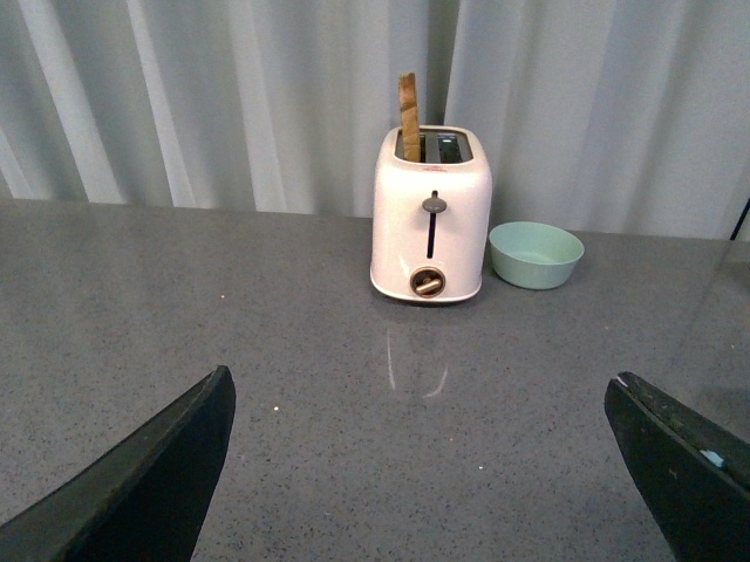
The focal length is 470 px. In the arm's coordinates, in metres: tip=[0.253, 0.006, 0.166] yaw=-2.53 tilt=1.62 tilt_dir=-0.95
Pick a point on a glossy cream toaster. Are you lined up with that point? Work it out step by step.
Glossy cream toaster: at (430, 218)
Spot straight below the gripper: below the image
Error right in the image: about 0.051 m
Error up in the image: about 0.379 m
Image right, in the arm's axes = (cos(yaw), sin(yaw)) = (cos(-2.53), sin(-2.53)) = (-0.819, -0.574)
Image up, in the arm's axes = (-sin(yaw), cos(yaw)) = (0.574, -0.819)
Move = error right * image right + error up * image up = 0.051 * (-0.819, -0.574) + 0.379 * (0.574, -0.819) = (0.176, -0.340) m
New position = tip + move = (0.253, 0.006) + (0.176, -0.340) = (0.429, -0.334) m
Length of the move = sqrt(0.176^2 + (-0.340)^2) = 0.383 m
Lined up (within 0.02 m)? 0.383 >= 0.02, so no
